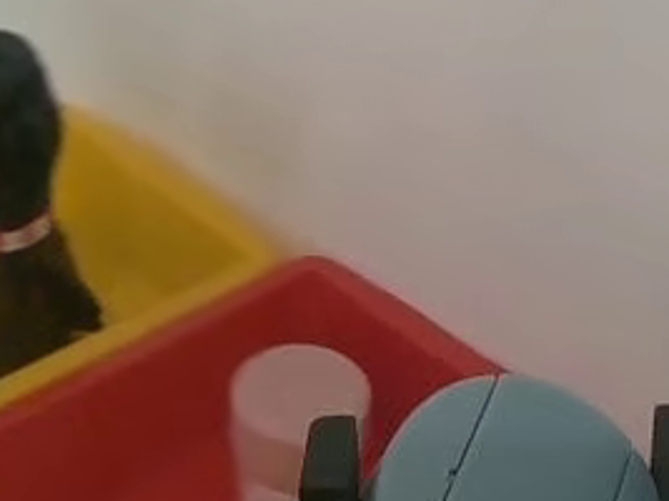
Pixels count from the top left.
Estimate how far from the lens point 507,36 is. (in millimeters) No need to be exact. Just the number.
343
Measured from the camera, is point 251,136 farther than point 539,457?
Yep
Depth to point 394,314, please. (in millimeters) No need to be exact. Just the number.
425
Work out how far point 507,36 is from point 452,201. (in millimeters) No need to be exact. Just the number.
78
Give the 3D distance separating point 171,359 and point 161,354. (in millimeters) No need to be exact. Just the number.
7
